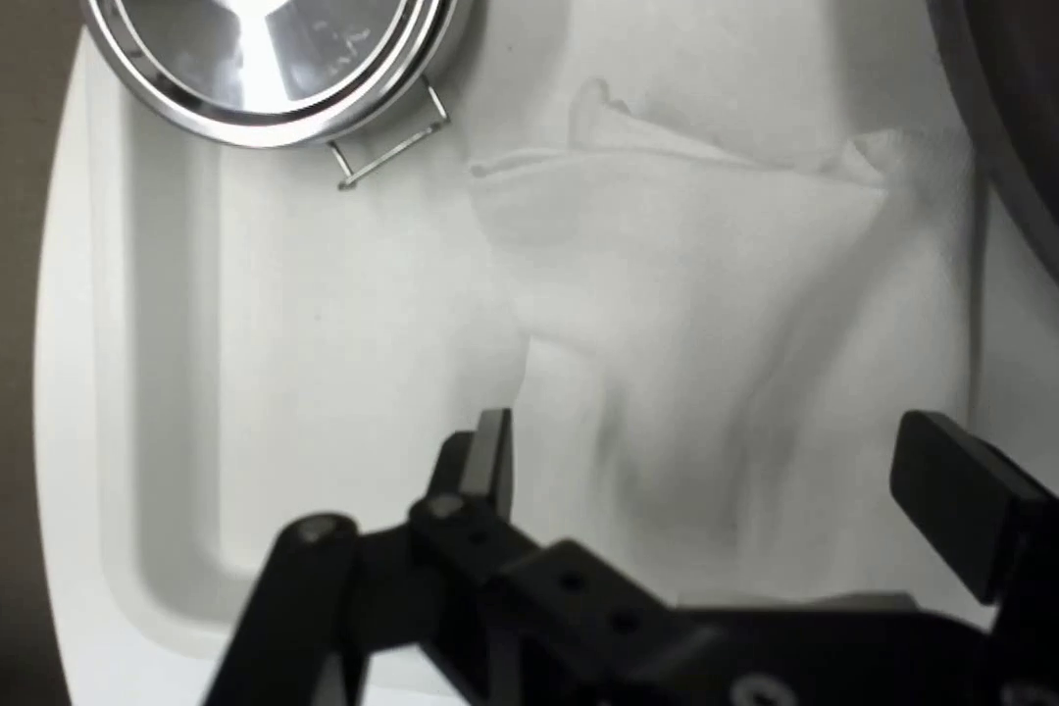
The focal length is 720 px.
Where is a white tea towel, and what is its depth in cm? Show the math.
Location: (741, 290)
Endpoints: (530, 339), (969, 344)
Size in the image = √((969 − 530)² + (344 − 339)²) = 439 px
Physical size ≈ 11.6 cm
Depth = focal length × physical size ÷ size in the image = 720 × 11.6 ÷ 439 = 19.0 cm
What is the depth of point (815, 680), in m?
0.084
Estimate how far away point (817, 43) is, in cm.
20.4
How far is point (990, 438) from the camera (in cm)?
21.0
